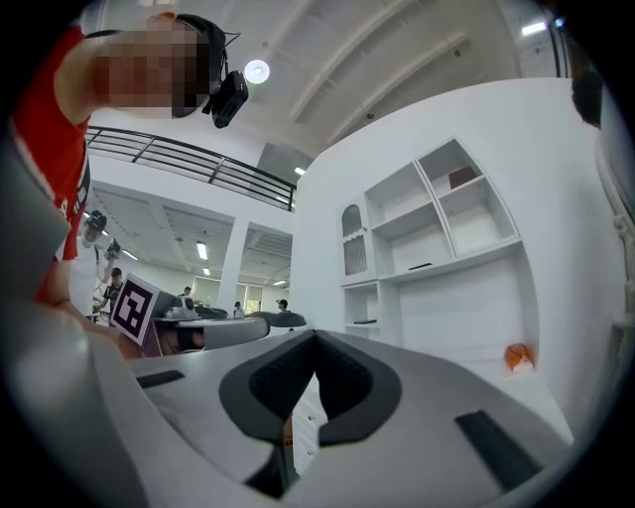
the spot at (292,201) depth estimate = 2.7 m
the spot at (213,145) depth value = 2.2 m
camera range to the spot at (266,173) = 2.5 m
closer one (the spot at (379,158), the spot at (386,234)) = the spot at (386,234)
